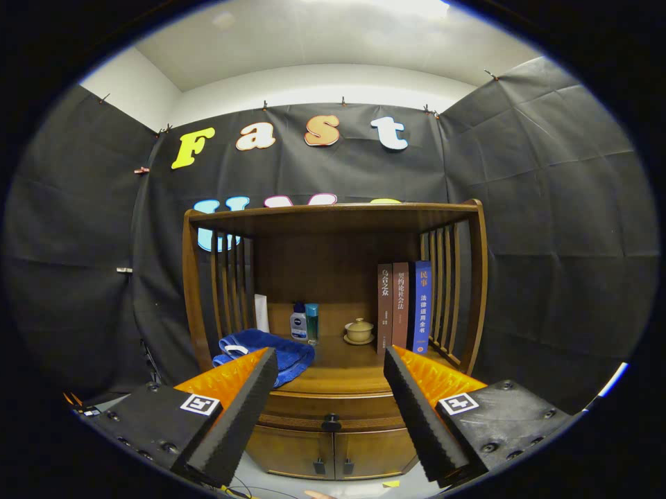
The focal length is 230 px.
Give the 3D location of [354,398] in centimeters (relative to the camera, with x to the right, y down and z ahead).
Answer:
(3.8, 30.5, 32.0)

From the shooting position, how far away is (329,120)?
3.799ft

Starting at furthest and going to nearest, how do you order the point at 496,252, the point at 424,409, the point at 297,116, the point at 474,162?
the point at 297,116
the point at 474,162
the point at 496,252
the point at 424,409

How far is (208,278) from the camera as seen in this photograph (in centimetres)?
99.0

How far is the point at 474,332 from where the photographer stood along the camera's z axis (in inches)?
13.33

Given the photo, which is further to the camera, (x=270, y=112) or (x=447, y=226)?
(x=270, y=112)

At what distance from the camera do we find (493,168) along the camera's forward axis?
0.831 meters

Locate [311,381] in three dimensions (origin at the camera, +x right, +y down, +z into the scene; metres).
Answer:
(-0.046, 0.311, 0.392)

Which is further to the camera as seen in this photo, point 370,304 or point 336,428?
point 370,304

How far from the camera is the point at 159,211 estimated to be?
1.030 metres

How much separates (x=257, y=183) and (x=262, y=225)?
750 millimetres

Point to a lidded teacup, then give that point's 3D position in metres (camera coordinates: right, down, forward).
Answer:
(359, 330), at (0.073, 0.254, 0.579)

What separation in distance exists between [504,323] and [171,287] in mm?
1681

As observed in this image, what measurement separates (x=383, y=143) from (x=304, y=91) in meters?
0.755

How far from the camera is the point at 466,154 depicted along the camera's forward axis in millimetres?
995

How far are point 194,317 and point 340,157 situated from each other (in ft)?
3.599

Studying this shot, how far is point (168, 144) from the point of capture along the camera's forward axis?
3.538ft

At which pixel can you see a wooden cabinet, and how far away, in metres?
(335, 388), 0.364 metres

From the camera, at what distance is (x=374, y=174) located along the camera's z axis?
3.681 ft
